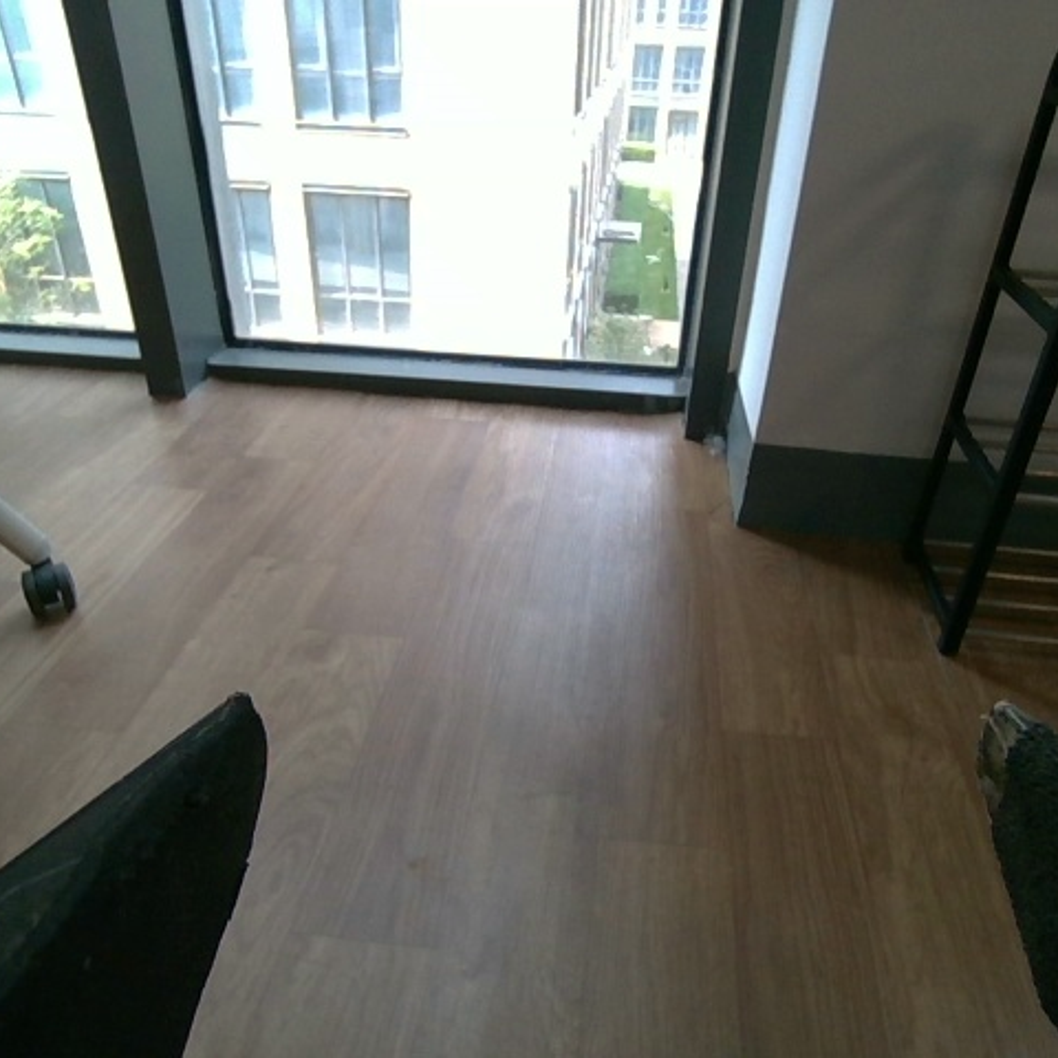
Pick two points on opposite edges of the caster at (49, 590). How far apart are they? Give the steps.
Real span ≈ 5.7 cm
Edge pixels: (40, 563), (57, 615)
Apparent span = √((57 − 40)² + (615 − 563)²) = 55 px
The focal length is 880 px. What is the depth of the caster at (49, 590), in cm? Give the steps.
Depth = focal length × real span ÷ apparent span = 880 × 5.7 ÷ 55 = 91.2 cm
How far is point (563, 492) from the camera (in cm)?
116.6
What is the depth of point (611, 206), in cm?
143.0
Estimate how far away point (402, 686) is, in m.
0.82
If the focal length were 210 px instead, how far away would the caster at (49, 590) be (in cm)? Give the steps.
Depth = focal length × real span ÷ apparent span = 210 × 5.7 ÷ 55 = 21.8 cm
